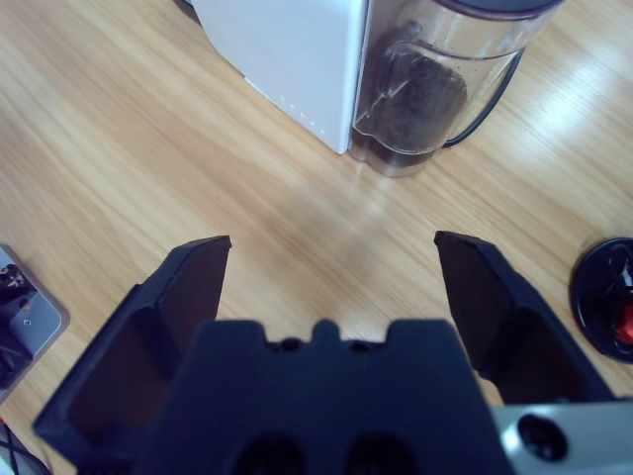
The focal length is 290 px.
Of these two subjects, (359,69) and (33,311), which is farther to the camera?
(33,311)

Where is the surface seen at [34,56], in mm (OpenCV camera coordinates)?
(-308, -207, 293)

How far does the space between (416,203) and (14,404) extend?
0.401m

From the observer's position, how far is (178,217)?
0.268m

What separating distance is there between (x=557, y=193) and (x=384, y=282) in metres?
0.184

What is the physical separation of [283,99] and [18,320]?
301mm

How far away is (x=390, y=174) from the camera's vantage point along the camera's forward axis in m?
0.269

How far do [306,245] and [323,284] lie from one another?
38 millimetres

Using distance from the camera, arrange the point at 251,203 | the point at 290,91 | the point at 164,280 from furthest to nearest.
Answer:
the point at 251,203
the point at 290,91
the point at 164,280

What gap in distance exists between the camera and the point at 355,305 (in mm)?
258

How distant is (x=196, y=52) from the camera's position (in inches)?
11.55

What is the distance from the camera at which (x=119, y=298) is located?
256mm

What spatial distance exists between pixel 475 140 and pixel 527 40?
165 mm

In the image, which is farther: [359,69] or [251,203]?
[251,203]

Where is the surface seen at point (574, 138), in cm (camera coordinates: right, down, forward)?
(24.2, -11.1, 28.0)

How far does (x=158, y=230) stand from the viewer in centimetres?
26.6

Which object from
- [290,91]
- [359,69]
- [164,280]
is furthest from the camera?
[290,91]

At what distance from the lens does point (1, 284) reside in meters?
0.226

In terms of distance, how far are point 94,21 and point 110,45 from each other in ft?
0.131

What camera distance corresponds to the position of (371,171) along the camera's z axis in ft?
0.905

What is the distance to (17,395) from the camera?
0.804 feet

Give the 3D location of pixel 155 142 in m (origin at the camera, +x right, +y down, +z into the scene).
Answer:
(-0.161, -0.104, 0.279)

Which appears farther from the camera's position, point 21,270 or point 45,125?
point 45,125
